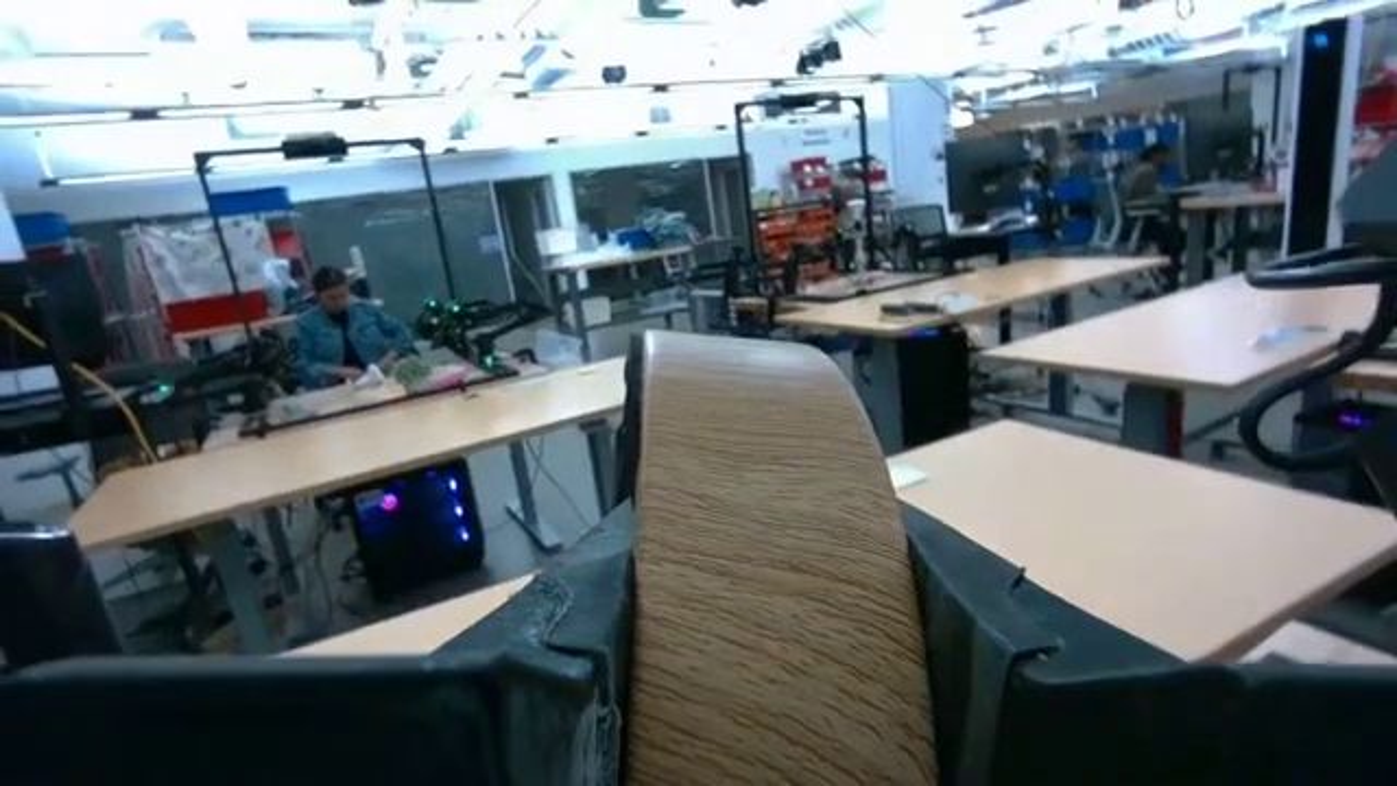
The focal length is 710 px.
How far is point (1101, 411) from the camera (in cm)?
343.2
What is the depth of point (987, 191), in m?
4.280
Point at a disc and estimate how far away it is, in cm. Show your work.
Position in the image: (765, 546)
Edge pixels: (634, 558), (906, 558)
Apparent size = 906 - 634 = 272 px
Actual size ≈ 3.5 cm
Distance = focal length × actual size / apparent size = 710 × 3.5 / 272 = 9.1 cm
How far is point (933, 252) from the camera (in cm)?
394.6
